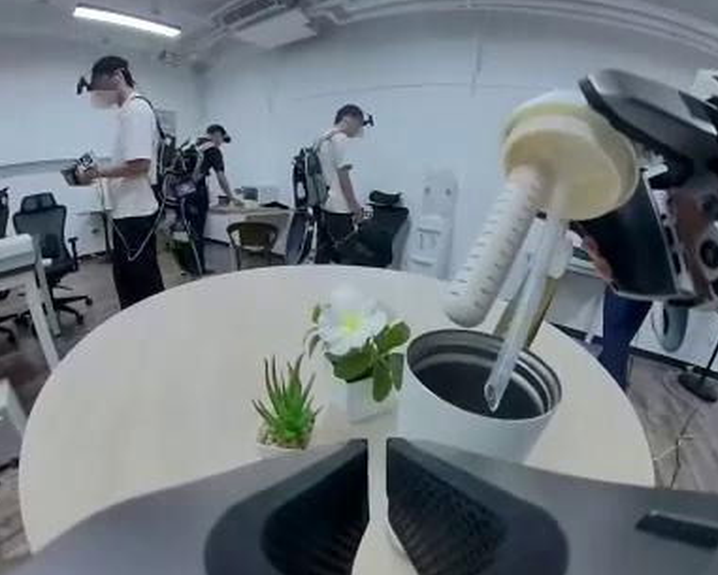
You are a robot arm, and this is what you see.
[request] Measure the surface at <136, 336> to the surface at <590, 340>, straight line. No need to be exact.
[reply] approximately 291 cm
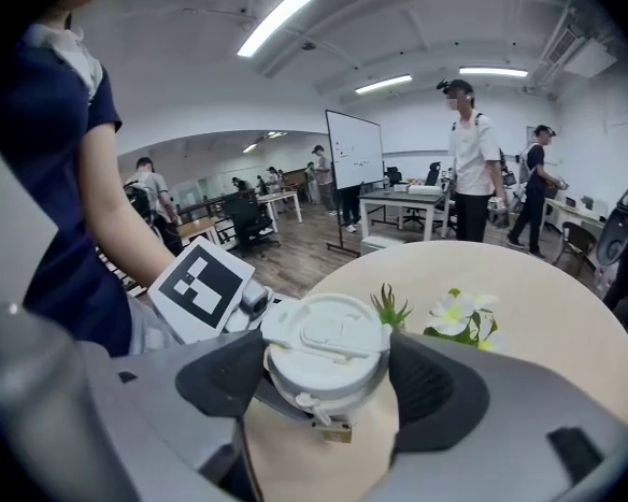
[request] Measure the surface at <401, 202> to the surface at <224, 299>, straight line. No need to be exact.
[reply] approximately 154 cm
